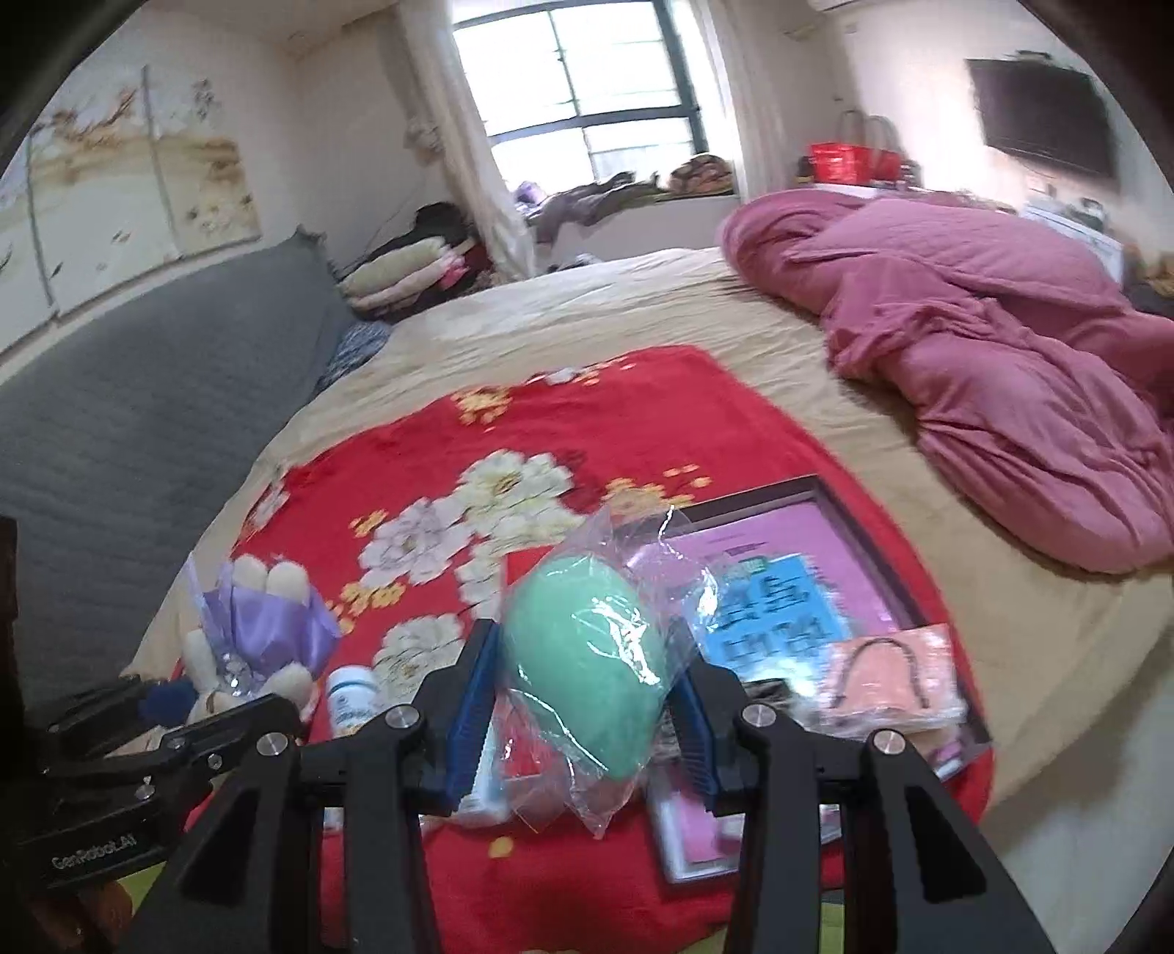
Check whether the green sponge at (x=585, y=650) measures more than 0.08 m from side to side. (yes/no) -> no
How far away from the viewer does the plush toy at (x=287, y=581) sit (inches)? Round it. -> approximately 6 in
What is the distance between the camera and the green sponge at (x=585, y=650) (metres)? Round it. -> approximately 0.09 m
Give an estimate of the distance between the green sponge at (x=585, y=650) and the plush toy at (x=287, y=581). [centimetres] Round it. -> approximately 12 cm
